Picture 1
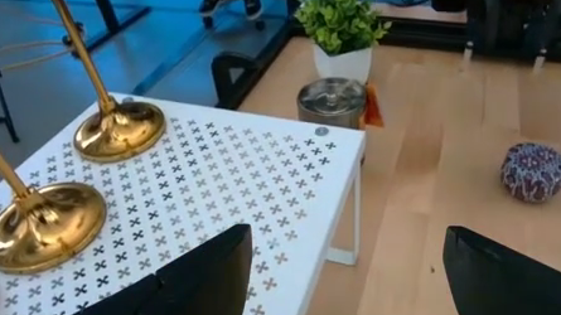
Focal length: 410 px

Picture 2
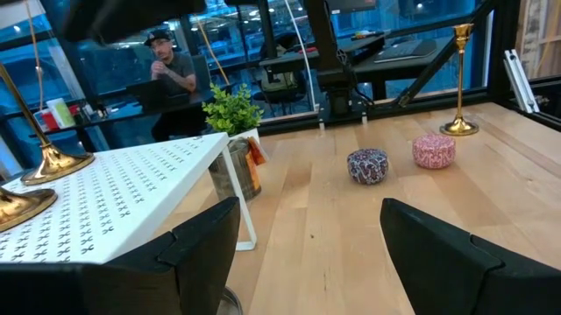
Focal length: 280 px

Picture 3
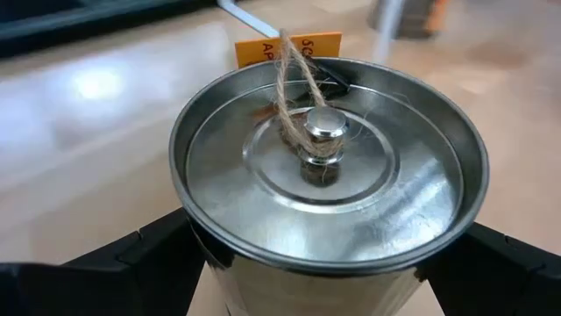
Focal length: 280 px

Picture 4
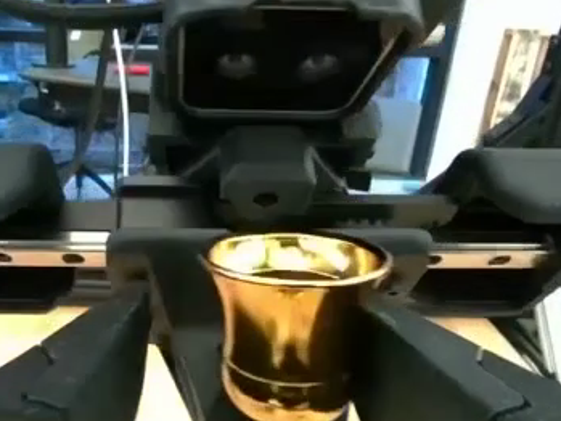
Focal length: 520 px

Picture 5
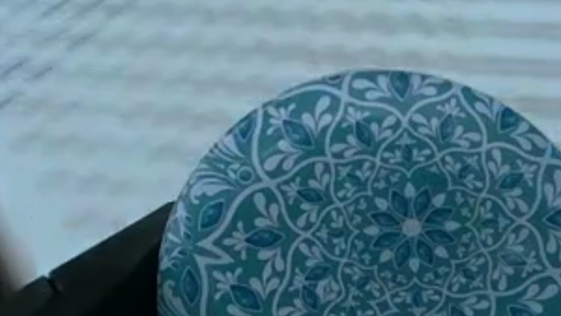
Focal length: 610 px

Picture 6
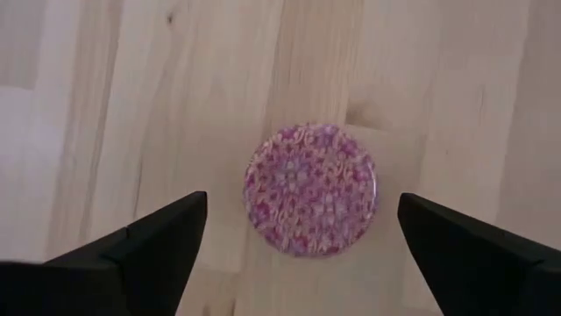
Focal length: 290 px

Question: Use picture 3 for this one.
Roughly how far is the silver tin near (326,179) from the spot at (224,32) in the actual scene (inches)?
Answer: 11.0

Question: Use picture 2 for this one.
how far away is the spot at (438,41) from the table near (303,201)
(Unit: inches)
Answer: 48.7

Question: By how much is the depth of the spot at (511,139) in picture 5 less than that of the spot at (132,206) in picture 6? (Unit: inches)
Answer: 3.3

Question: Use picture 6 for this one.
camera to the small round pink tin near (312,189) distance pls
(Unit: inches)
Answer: 4.9

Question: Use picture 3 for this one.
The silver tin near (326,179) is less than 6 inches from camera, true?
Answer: yes

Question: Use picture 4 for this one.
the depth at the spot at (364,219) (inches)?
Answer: 5.8

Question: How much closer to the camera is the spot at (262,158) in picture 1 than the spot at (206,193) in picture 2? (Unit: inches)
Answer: 10.2

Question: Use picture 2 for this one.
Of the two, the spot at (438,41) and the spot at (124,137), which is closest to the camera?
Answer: spot at (438,41)

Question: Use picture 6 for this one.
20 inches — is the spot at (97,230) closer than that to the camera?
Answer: yes

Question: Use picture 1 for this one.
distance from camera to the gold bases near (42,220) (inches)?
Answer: 9.5

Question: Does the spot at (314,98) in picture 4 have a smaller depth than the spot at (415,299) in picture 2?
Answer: no

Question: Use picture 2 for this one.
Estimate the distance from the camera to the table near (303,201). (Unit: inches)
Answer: 17.6

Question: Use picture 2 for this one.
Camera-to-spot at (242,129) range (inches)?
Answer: 24.0

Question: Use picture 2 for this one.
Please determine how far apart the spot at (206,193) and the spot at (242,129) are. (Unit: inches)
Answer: 6.2

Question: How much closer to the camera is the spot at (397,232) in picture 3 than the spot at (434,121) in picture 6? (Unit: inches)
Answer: 3.4

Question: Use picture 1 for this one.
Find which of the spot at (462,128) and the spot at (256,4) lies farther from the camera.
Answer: spot at (256,4)

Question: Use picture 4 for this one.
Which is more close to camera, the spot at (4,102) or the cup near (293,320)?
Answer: cup near (293,320)

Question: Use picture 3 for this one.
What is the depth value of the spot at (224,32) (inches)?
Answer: 12.3

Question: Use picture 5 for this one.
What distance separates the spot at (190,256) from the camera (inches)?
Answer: 3.4

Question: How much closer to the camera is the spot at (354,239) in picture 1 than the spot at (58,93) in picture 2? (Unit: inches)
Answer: 130.6

